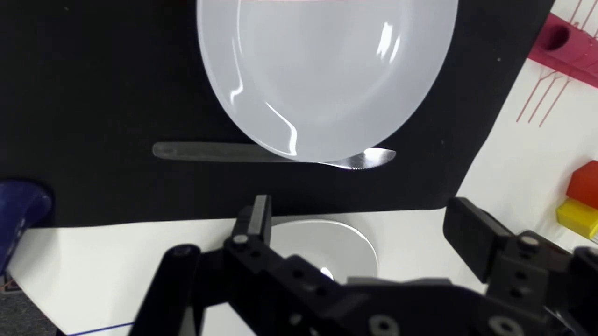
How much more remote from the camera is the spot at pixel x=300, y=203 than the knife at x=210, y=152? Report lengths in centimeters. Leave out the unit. 6.1
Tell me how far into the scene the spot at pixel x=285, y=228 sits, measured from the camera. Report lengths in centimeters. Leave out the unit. 27.1
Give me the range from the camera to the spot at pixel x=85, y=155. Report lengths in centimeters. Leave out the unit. 20.0
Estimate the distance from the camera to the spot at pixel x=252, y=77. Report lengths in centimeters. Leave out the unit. 21.5
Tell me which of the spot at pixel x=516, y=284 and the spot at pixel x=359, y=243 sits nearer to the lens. spot at pixel x=516, y=284
